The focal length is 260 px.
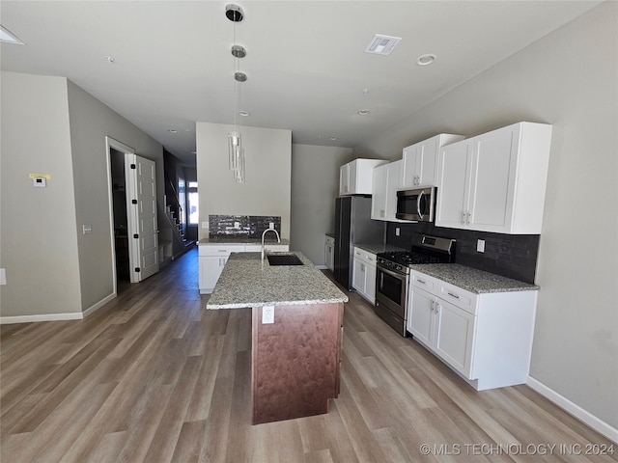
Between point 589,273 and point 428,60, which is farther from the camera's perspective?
point 428,60

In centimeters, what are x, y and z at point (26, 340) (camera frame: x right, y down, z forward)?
(-303, 118, 278)

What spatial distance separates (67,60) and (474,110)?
4.29m

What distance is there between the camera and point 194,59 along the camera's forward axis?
101 inches

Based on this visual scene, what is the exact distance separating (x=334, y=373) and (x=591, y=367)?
5.97 ft

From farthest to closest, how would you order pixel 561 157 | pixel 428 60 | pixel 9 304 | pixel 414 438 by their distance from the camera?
pixel 9 304 > pixel 428 60 > pixel 561 157 > pixel 414 438

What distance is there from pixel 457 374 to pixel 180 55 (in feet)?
13.2

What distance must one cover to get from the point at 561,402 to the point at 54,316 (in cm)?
530

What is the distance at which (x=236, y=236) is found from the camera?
16.1 feet

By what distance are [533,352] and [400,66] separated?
115 inches

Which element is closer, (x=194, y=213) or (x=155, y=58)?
(x=155, y=58)

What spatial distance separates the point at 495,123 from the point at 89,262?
508cm

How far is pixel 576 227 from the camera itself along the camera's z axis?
195 cm

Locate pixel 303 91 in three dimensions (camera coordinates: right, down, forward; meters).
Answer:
(-0.07, -1.75, 3.23)

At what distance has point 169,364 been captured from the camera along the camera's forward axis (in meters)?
2.46

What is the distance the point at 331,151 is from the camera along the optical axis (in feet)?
20.1

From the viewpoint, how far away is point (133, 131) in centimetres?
475

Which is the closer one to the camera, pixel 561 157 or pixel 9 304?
pixel 561 157

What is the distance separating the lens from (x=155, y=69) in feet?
9.08

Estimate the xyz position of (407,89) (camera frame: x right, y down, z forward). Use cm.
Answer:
(119, -172, 313)

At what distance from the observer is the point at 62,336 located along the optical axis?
9.55ft

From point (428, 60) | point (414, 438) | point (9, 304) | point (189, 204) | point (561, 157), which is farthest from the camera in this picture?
point (189, 204)

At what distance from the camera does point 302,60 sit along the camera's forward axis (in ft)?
8.37
